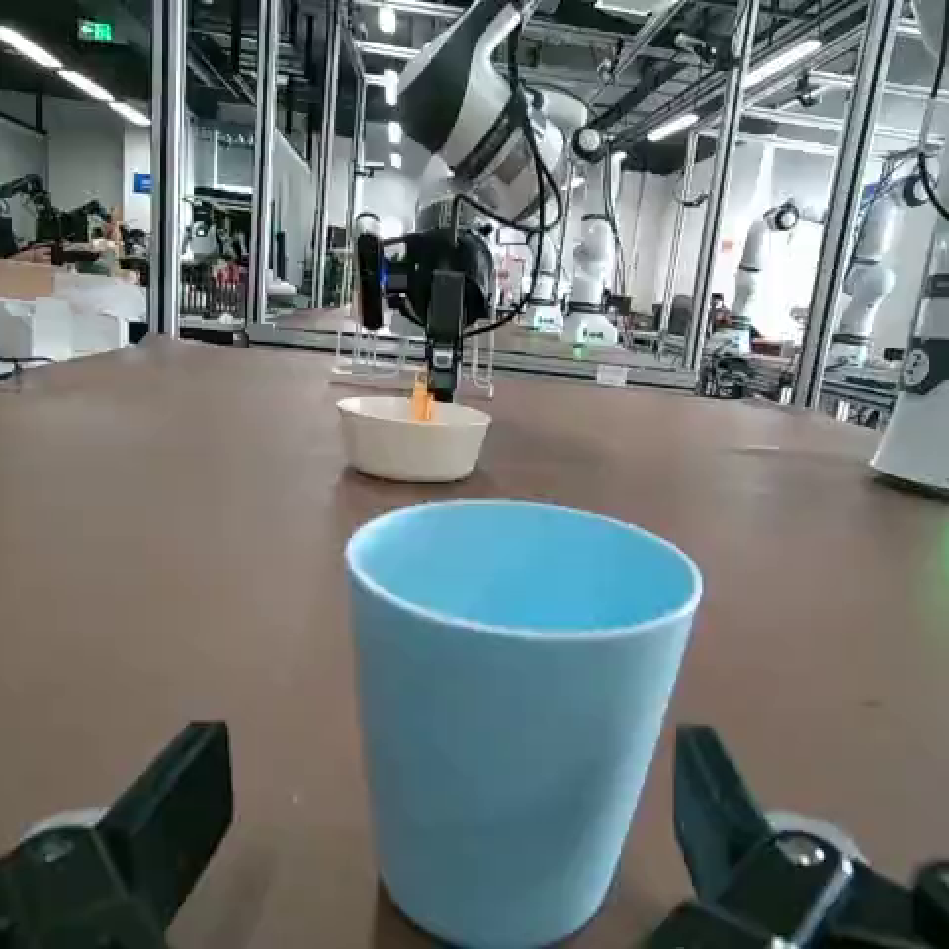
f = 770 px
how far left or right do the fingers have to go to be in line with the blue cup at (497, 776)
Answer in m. right: 0.008
